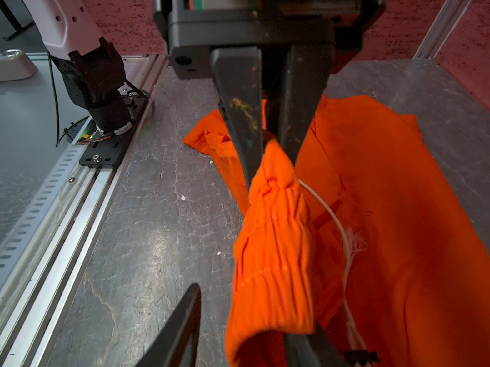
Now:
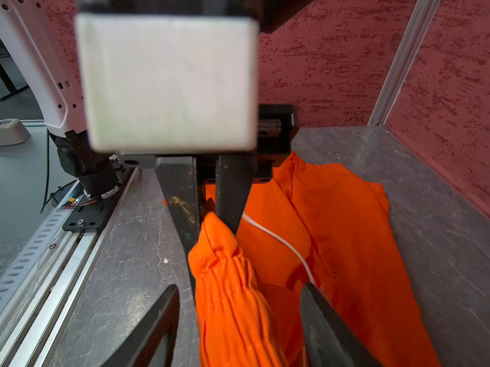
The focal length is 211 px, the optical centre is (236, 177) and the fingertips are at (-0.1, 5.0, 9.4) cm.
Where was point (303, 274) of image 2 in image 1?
[328, 216]
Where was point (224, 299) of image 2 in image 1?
[269, 223]
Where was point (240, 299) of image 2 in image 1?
[284, 226]
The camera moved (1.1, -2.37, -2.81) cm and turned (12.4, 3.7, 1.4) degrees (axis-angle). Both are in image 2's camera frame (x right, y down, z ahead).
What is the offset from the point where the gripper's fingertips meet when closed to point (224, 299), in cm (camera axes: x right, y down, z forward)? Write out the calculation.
Same point in image 1: (269, 223)
Lens distortion: small, but non-square pixels can throw off triangulation
Estimated depth ~ 8.9 cm
Right of the camera ~ -0.5 cm
Down from the camera ~ 4.8 cm
Offset = (right, down, depth) - fingertips = (-0.5, 4.8, 8.9) - (-0.1, 5.0, 9.4) = (-0.4, -0.2, -0.5) cm
Between the fingers? yes
